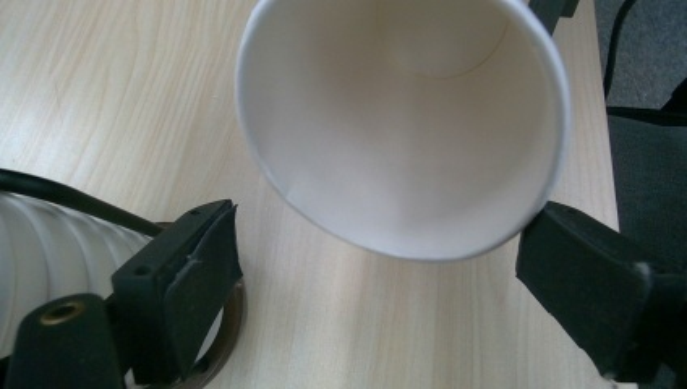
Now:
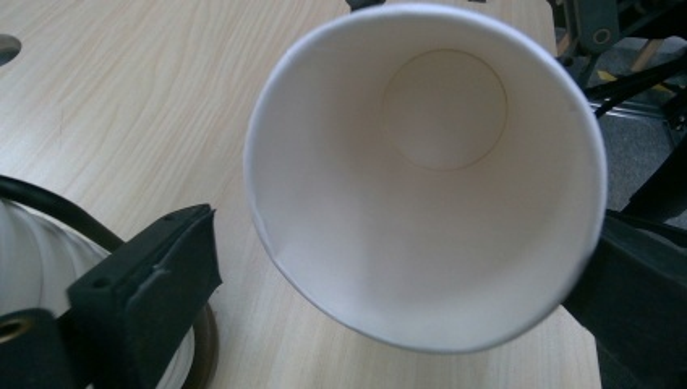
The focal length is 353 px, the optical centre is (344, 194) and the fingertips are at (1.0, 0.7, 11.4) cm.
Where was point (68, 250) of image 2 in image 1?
[70, 228]
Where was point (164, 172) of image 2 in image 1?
[166, 133]
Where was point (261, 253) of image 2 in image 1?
[274, 201]
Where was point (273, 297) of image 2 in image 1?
[290, 243]
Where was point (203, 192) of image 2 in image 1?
[207, 147]
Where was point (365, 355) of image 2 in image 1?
[385, 289]
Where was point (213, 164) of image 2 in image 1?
[212, 117]
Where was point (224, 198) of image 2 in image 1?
[229, 150]
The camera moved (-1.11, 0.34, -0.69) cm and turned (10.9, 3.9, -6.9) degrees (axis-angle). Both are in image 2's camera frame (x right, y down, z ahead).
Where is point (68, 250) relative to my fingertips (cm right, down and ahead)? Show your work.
Same point in image 1: (70, 228)
Lens distortion: small
Corrected for the turn = (70, 228) rotated by (-10.9, -3.9, 6.9) degrees = (14, 264)
Shift in x = 14 - 68 = -54 px
Pixels from centre = 14 - 344 = -330 px
Depth = (focal length * move right - pixels from centre * move ahead) / shift = (353 * (-1.11) - (-330) * (-0.69)) / (-54) = (-391.83 - 227.7) / (-54) = -619.53 / (-54) = 11.5 cm
Right of the camera = (x - centre x) * depth / focal length = (68 - 344) * 11.5 / 353 = -9.0 cm
Down from the camera = (y - centre y) * depth / focal length = (250 - 194) * 11.5 / 353 = 1.8 cm
From the fingertips = (right, down, depth) - fingertips = (-9.0, 1.8, 11.5) - (1.0, 0.7, 11.4) = (-10.0, 1.1, 0.1) cm
If I closed now, would that point be between the fingertips? no
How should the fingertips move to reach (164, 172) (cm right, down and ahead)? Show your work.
Same point in image 1: (166, 133)
Lens distortion: small
Corrected for the turn = (166, 133) rotated by (-10.9, -3.9, 6.9) degrees = (144, 177)
Shift in x = 144 - 164 = -20 px
Pixels from centre = 144 - 344 = -200 px
Depth = (focal length * move right - pixels from centre * move ahead) / shift = (353 * (-1.11) - (-200) * (-0.69)) / (-20) = (-391.83 - 138) / (-20) = -529.83 / (-20) = 26.5 cm
Right of the camera = (x - centre x) * depth / focal length = (164 - 344) * 26.5 / 353 = -13.5 cm
Down from the camera = (y - centre y) * depth / focal length = (172 - 194) * 26.5 / 353 = -1.7 cm
From the fingertips = (right, down, depth) - fingertips = (-13.5, -1.7, 26.5) - (1.0, 0.7, 11.4) = (-14.5, -2.4, 15.1) cm
If I closed now, would that point be between the fingertips? no
